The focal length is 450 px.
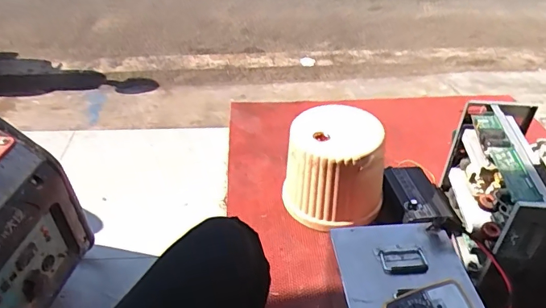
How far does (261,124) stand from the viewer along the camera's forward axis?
1.65 meters

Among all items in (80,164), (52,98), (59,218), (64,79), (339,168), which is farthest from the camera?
(64,79)

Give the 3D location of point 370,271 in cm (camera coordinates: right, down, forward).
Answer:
(20.1, 24.2, 92.9)

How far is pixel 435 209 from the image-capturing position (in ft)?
4.07

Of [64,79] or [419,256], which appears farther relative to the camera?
[64,79]

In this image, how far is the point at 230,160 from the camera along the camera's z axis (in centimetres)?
147.4

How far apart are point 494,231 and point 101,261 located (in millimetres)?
970

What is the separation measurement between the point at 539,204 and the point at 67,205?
98.4 centimetres

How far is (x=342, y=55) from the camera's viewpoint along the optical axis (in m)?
2.14

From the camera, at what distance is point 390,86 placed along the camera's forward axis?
190.0 centimetres

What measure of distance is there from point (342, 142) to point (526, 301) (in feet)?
1.80

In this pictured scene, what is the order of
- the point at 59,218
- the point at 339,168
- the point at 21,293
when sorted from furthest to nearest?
the point at 339,168
the point at 59,218
the point at 21,293

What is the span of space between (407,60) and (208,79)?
3.073 ft

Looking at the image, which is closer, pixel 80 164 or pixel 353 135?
pixel 353 135

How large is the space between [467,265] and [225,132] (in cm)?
87.8

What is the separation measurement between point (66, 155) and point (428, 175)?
3.916ft

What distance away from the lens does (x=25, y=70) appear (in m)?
2.28

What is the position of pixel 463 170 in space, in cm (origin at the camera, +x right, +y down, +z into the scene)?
(51.8, 4.5, 122.2)

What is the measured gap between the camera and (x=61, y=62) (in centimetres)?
225.4

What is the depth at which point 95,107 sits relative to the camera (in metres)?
1.86

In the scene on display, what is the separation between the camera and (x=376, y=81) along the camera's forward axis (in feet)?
6.45

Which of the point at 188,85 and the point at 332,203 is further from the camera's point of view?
the point at 188,85

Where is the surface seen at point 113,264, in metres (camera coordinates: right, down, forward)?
(-0.412, 0.284, 1.162)
